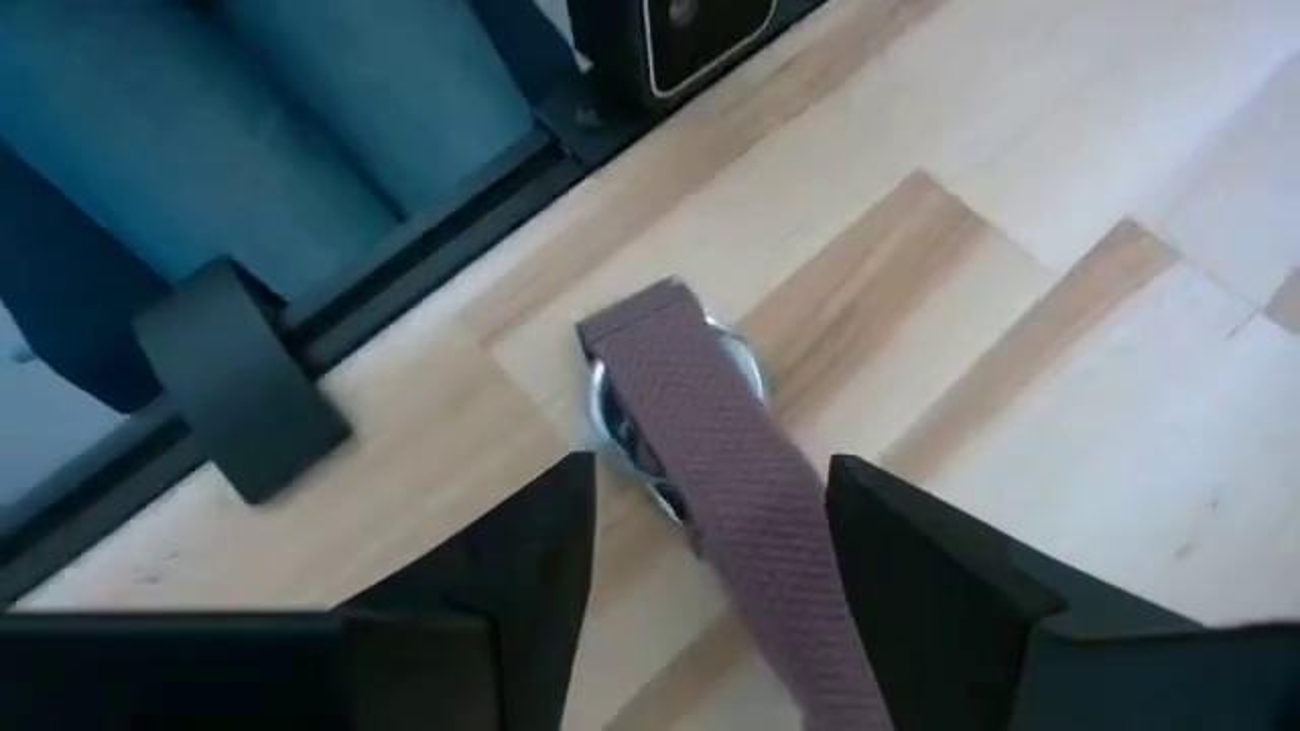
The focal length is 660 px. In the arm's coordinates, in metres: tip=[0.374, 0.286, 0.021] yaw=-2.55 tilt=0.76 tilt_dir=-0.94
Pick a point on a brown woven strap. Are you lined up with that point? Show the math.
Brown woven strap: at (709, 457)
Where the gripper would land if it went straight down: (710, 493)
Error right in the picture ≈ 0.000 m
Error up in the picture ≈ 0.006 m
Picture right, in the arm's axes = (cos(yaw), sin(yaw)) = (cos(-2.55), sin(-2.55)) = (-0.830, -0.558)
Picture up, in the arm's axes = (-sin(yaw), cos(yaw)) = (0.558, -0.830)
Move = error right × picture right + error up × picture up = 0.000 × (-0.830, -0.558) + 0.006 × (0.558, -0.830) = (0.003, -0.005) m
Goal = tip + move = (0.374, 0.286) + (0.003, -0.005) = (0.377, 0.281) m
Distance to move = √(0.003² + (-0.005)²) = 0.006 m
Lined up (within 0.02 m)? 0.006 < 0.02, so yes
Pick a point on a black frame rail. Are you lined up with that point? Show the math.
Black frame rail: at (407, 242)
Where the gripper would land if it went straight down: (710, 493)
Error right in the picture ≈ -0.071 m
Error up in the picture ≈ 0.066 m
Picture right, in the arm's axes = (cos(yaw), sin(yaw)) = (cos(-2.55), sin(-2.55)) = (-0.830, -0.558)
Picture up, in the arm's axes = (-sin(yaw), cos(yaw)) = (0.558, -0.830)
Move = error right × picture right + error up × picture up = -0.071 × (-0.830, -0.558) + 0.066 × (0.558, -0.830) = (0.096, -0.015) m
Goal = tip + move = (0.374, 0.286) + (0.096, -0.015) = (0.470, 0.271) m
Distance to move = √(0.096² + (-0.015)²) = 0.097 m
Lined up (within 0.02 m)? 0.097 ≥ 0.02, so no
